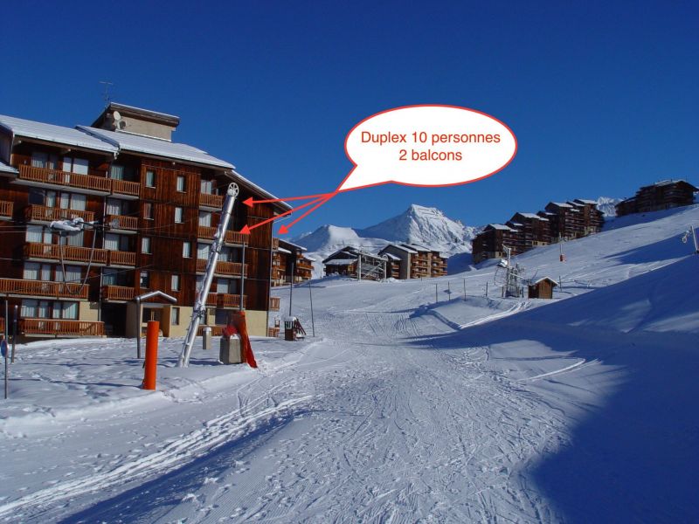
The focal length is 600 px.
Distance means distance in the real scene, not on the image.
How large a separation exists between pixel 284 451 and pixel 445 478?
101 inches

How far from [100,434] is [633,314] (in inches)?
667

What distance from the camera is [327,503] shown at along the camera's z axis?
20.5ft

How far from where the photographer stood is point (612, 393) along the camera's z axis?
1293cm

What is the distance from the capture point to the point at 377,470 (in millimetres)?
7574

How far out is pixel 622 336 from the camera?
1838 cm

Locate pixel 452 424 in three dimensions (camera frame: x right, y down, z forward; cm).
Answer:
(181, 286, 1064)

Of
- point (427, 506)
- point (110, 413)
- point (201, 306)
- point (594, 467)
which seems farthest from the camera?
point (201, 306)

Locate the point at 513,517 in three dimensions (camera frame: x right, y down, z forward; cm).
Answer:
(159, 248, 586)

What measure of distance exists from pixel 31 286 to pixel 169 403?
78.8 feet

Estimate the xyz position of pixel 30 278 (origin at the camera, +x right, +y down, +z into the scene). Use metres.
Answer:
(-18.14, 0.92, 34.28)

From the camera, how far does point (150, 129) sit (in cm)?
4878

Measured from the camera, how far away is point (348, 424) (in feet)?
35.5

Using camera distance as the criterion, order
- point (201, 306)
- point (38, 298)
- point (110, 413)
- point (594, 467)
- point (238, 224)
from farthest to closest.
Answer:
point (238, 224), point (38, 298), point (201, 306), point (110, 413), point (594, 467)

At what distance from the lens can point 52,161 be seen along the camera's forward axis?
35688mm

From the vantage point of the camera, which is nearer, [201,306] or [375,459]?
[375,459]

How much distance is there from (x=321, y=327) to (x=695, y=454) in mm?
41571

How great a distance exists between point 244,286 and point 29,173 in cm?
1542

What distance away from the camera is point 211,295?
41094 millimetres

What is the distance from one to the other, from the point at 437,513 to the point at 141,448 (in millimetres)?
5544

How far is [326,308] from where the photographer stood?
208 ft

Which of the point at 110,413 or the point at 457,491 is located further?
the point at 110,413
